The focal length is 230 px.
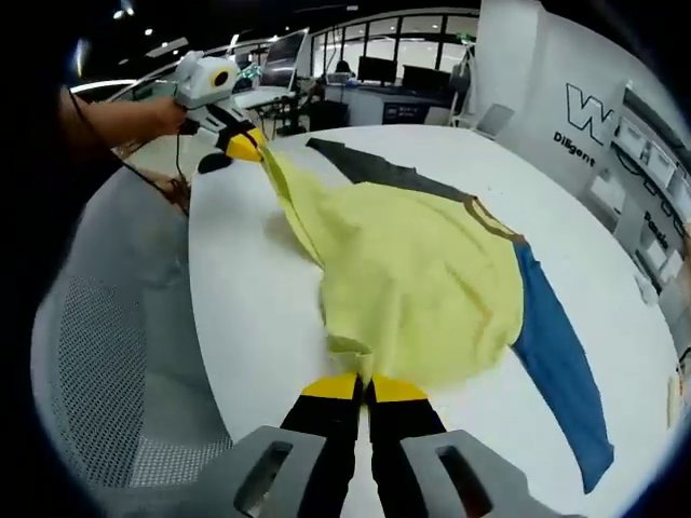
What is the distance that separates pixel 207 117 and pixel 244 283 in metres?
0.225

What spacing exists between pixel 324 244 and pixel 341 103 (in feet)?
8.467

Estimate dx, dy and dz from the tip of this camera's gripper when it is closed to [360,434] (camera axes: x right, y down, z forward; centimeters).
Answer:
(-1.0, 7.8, 2.3)

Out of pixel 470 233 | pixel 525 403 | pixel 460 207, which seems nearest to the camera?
pixel 525 403

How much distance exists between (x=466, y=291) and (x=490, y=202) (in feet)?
0.897

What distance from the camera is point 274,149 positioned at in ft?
1.652

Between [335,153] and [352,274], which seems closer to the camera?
[352,274]

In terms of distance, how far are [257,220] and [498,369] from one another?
1.203 feet

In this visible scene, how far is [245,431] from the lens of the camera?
0.141 m

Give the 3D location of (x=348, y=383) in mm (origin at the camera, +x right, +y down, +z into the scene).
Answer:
(-5, 52, 96)

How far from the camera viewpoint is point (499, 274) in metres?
0.263

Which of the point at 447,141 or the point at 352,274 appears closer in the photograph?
the point at 352,274

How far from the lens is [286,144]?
53.0cm

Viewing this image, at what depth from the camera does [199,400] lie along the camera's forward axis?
147mm

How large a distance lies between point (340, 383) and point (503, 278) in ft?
0.862

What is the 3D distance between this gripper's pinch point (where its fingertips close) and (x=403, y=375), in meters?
0.074

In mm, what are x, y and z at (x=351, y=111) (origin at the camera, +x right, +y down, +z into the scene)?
(-75, -1734, 2074)

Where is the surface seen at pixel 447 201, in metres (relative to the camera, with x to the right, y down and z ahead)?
(0.157, -0.120, 0.367)

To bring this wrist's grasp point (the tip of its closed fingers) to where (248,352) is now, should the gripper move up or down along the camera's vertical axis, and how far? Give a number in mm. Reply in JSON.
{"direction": "down", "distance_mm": 24}

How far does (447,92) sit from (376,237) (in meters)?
2.689

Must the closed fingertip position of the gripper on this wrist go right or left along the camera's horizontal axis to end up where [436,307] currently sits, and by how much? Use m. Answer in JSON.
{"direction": "right", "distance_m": 0.071}

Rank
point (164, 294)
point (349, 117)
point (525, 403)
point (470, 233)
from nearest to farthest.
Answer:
point (525, 403)
point (164, 294)
point (470, 233)
point (349, 117)

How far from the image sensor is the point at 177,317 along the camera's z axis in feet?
0.646

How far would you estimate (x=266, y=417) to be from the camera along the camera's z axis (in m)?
0.153

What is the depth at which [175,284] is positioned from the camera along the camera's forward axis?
8.83 inches

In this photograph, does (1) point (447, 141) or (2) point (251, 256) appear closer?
(2) point (251, 256)

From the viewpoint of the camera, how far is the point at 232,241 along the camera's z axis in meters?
0.282
